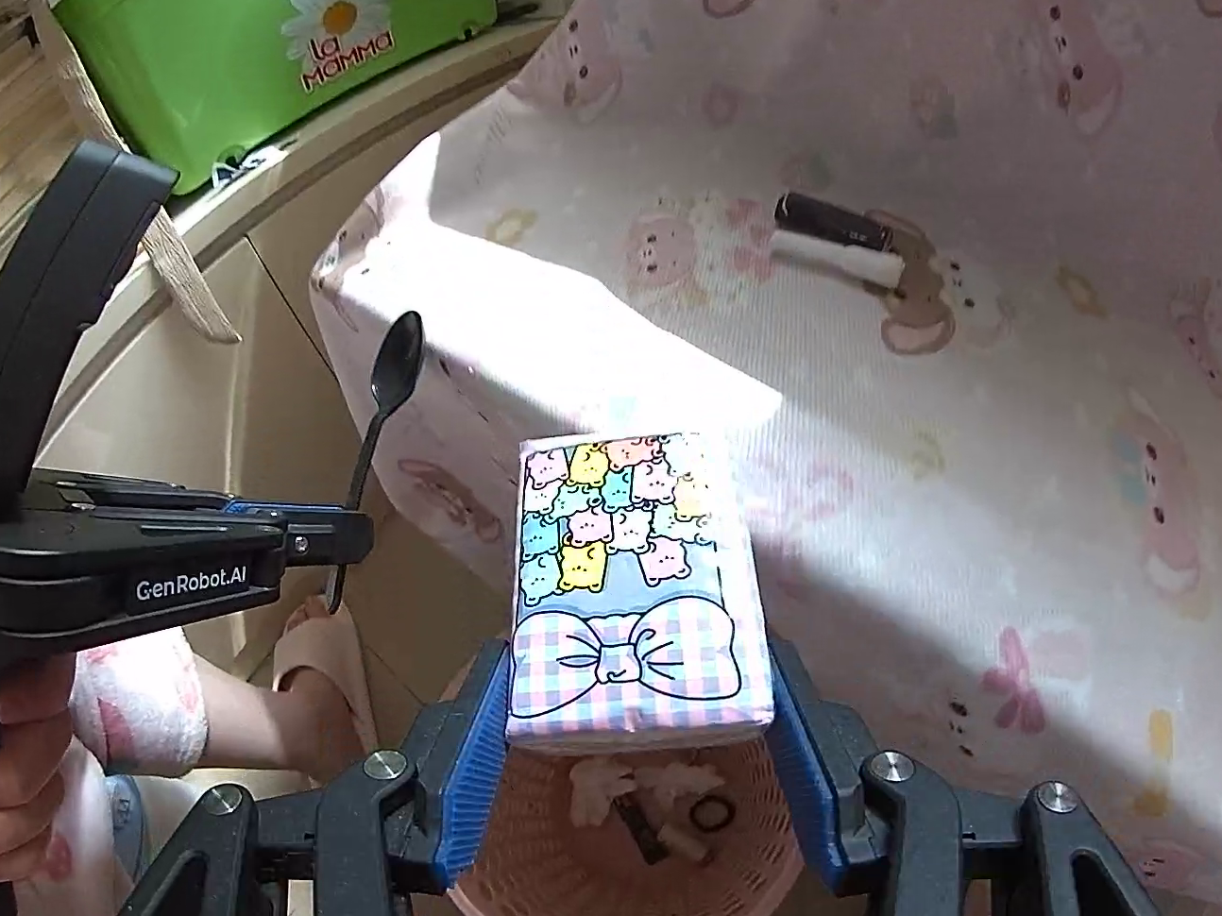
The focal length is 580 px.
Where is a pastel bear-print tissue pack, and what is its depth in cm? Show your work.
Location: (636, 599)
Edges: (514, 595), (757, 590)
Apparent size = √((757 − 514)² + (595 − 590)²) = 243 px
Actual size ≈ 4.9 cm
Depth = focal length × actual size / apparent size = 580 × 4.9 / 243 = 11.7 cm
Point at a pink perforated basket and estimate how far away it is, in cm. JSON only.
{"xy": [568, 897], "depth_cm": 36.7}
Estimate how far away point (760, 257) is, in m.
0.216
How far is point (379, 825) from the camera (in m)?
0.061
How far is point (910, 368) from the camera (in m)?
0.177
